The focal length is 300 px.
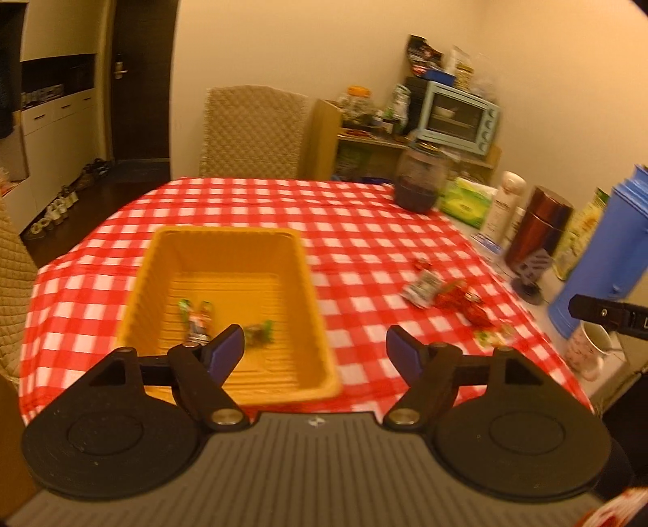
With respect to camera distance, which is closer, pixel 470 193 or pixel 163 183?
pixel 470 193

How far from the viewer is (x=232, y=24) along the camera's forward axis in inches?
42.77

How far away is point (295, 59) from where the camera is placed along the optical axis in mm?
1251

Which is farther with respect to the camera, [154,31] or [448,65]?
[154,31]

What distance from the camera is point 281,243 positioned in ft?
1.462

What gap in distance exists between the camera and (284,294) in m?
0.421

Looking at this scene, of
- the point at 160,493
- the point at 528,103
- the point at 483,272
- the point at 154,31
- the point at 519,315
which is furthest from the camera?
the point at 154,31

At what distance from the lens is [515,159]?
1208 mm

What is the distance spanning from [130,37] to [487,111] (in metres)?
3.220

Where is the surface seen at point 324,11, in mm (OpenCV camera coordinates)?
(44, -1205, 1128)

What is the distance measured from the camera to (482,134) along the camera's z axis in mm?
1319

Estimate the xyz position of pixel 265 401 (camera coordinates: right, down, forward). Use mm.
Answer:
(-41, 121, 228)

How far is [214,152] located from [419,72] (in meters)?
1.061

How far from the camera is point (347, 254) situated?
53.7cm

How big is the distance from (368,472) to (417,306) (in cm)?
42.9

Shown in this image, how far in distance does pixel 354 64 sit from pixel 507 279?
4.226 feet

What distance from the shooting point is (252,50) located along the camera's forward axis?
1.187 metres

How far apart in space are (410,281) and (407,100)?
1186 millimetres

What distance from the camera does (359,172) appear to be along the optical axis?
5.267 feet

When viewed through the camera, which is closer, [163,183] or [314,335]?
[314,335]

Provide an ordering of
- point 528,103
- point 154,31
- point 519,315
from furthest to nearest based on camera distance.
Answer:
point 154,31
point 528,103
point 519,315

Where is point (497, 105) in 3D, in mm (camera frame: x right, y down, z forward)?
(982, -809, 1258)

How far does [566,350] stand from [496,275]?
0.227m
